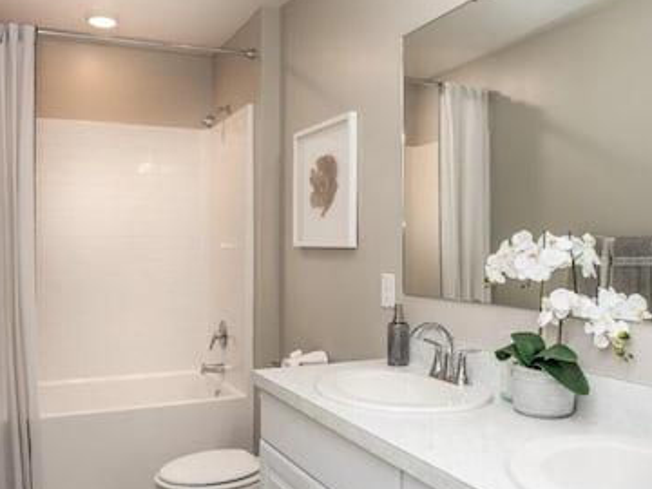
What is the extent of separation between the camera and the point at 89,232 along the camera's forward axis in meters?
3.71

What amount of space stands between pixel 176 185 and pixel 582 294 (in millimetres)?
2958

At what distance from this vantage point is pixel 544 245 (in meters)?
1.62

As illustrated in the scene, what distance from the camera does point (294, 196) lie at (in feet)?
9.53

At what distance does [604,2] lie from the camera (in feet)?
4.94

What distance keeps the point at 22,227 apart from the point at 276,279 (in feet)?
4.03

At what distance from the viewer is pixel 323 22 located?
269 cm

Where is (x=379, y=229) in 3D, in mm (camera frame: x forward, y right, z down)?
(2301, 194, -56)

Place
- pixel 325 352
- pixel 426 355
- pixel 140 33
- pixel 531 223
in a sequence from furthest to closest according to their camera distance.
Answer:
pixel 140 33, pixel 325 352, pixel 426 355, pixel 531 223

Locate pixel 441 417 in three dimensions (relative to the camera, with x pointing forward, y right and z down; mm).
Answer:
(1423, 262, 400)

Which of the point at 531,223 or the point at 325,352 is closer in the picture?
the point at 531,223

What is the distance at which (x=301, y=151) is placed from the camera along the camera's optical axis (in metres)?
2.85

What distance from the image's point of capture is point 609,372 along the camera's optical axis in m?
1.43

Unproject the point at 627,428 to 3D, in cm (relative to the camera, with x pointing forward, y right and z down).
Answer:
(136, 65, 40)

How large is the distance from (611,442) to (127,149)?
331 centimetres

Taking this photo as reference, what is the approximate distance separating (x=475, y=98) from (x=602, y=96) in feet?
1.47

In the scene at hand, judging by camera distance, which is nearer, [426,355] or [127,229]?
[426,355]

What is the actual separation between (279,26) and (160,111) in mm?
1159

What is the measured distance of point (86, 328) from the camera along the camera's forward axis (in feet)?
12.1

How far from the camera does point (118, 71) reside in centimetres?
374

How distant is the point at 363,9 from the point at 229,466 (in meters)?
1.90

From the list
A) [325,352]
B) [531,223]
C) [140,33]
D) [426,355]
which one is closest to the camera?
[531,223]

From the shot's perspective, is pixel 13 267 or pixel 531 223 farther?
pixel 13 267
